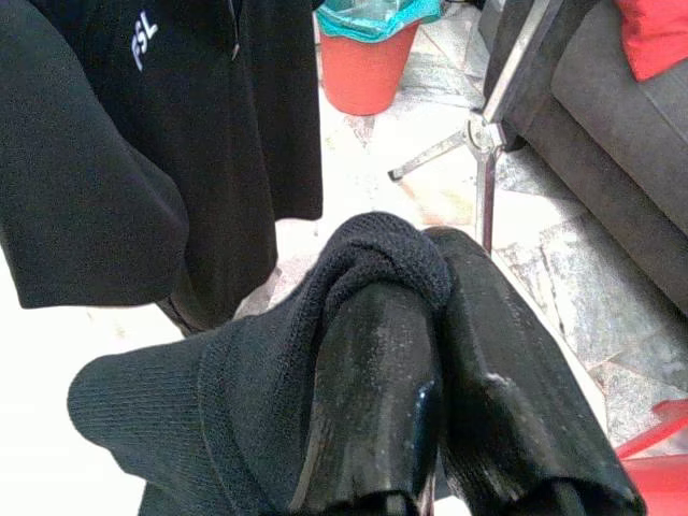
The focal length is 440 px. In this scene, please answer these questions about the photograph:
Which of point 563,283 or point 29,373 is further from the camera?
point 563,283

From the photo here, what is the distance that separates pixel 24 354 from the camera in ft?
2.379

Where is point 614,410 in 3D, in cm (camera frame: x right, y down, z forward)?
(47.8, 27.7, 76.6)

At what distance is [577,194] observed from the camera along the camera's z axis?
2.894 ft

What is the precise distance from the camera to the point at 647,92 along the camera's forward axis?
657 millimetres

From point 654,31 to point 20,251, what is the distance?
0.781 meters

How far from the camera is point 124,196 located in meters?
0.241

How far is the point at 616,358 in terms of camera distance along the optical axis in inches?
31.97

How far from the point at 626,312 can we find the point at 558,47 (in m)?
0.529

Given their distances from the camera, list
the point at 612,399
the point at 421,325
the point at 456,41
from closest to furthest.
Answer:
the point at 421,325, the point at 612,399, the point at 456,41

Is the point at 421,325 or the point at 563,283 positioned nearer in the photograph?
the point at 421,325

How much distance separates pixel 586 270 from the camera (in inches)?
35.44

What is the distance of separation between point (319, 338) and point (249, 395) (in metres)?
0.032

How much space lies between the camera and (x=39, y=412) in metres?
0.680

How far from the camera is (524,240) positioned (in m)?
0.929

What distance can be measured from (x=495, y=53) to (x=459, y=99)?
0.200 m

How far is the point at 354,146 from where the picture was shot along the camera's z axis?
3.382 feet

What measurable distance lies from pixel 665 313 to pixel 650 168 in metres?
0.343

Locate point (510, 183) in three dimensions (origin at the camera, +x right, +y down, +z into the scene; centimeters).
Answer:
(38.3, -16.4, 100.8)

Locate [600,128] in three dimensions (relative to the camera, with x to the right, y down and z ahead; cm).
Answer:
(44.8, -22.0, 75.7)

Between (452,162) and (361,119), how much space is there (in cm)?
24.9

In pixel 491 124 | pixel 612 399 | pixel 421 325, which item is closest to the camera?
pixel 421 325

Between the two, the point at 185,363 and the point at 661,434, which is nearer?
the point at 185,363
